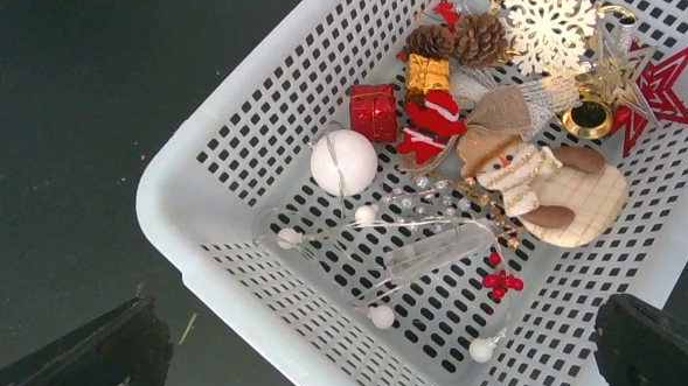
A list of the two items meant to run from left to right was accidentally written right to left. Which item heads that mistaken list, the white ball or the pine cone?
the pine cone

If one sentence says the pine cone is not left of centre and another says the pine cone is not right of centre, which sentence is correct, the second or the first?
the first

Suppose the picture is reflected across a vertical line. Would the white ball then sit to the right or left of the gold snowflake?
right

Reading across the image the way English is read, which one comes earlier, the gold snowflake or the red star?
the gold snowflake

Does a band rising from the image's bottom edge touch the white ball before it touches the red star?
yes

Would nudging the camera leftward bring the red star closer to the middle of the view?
no

